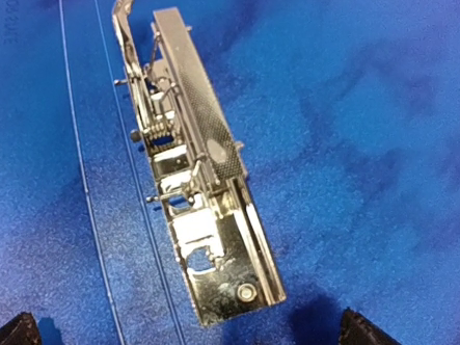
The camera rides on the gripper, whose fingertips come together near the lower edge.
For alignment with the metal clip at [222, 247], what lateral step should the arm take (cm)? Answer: 1.1 cm right.
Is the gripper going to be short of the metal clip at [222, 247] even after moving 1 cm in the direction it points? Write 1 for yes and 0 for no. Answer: 1
